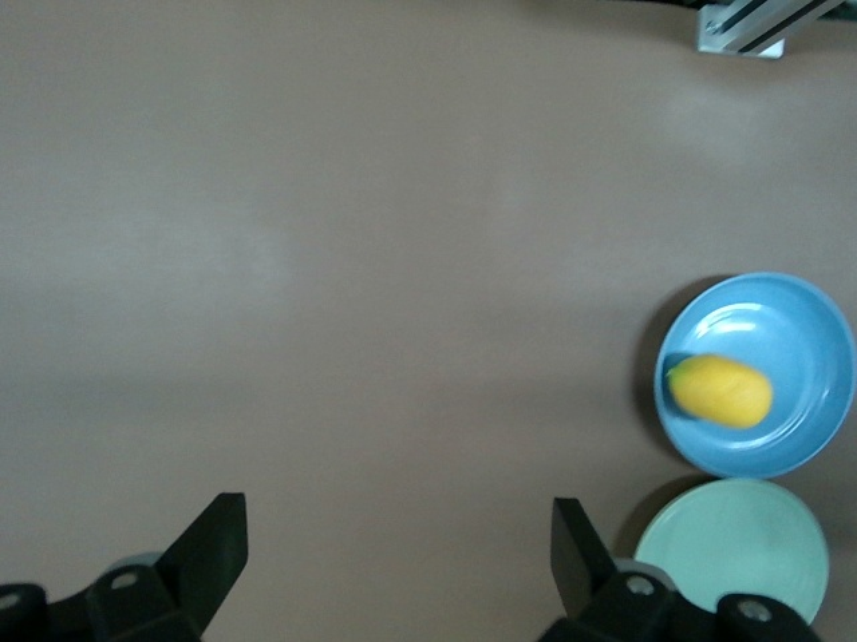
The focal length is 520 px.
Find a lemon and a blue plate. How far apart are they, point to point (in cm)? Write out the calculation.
Lemon: at (722, 391), depth ≈ 44.7 cm
Blue plate: at (790, 430), depth ≈ 50.6 cm
Offset across the image ≈ 11.1 cm
Depth offset = 50.6 - 44.7 = 5.9 cm
Total distance = √(offset across the image² + depth offset²) = √(11.1² + 5.9²) = 12.6 cm
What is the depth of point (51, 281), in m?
0.46
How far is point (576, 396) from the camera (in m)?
0.50
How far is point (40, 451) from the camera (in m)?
0.47
